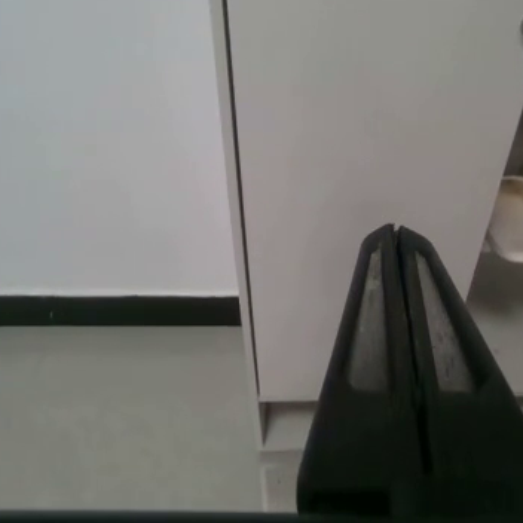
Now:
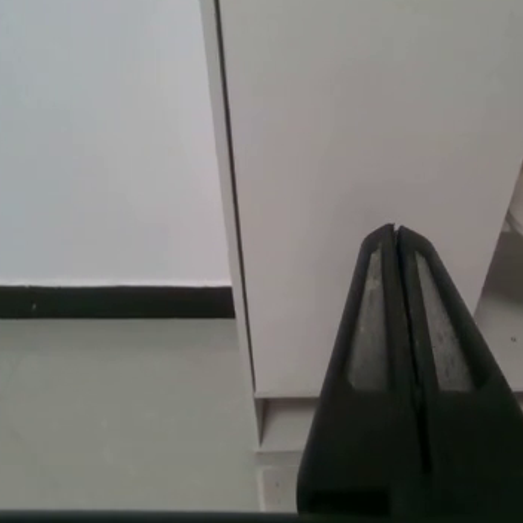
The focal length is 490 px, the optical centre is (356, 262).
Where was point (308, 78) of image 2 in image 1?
[310, 127]
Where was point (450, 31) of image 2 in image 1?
[432, 89]
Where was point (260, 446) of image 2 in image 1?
[263, 446]
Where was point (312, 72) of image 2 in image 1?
[314, 122]
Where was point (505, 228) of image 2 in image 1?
[486, 248]
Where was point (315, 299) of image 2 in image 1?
[315, 313]
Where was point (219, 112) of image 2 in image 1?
[233, 155]
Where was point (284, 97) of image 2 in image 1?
[289, 142]
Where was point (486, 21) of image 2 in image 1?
[462, 80]
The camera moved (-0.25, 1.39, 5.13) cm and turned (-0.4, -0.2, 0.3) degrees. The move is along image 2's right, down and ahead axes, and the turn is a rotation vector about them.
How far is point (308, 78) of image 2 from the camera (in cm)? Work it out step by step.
In image 1: (310, 127)
Lens distortion: small
Without the rotation = (310, 127) rotated by (0.4, 0.2, -0.3) degrees = (311, 124)
Shift in y = 124 - 78 = 46 px
Pixels from centre = 124 - 262 = -138 px
Depth = (focal length * move down - pixels from centre * move ahead) / shift = (490 * 1.39 - (-138) * 5.13) / 46 = (681.1 - (-707.94)) / 46 = 1389.04 / 46 = 30.2 cm
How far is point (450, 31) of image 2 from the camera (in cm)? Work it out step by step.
In image 1: (432, 89)
Lens distortion: small
Without the rotation = (432, 89) rotated by (0.4, 0.2, -0.3) degrees = (433, 85)
Shift in y = 85 - 31 = 54 px
Pixels from centre = 85 - 262 = -177 px
Depth = (focal length * move down - pixels from centre * move ahead) / shift = (490 * 1.39 - (-177) * 5.13) / 54 = (681.1 - (-908.01)) / 54 = 1589.11 / 54 = 29.4 cm
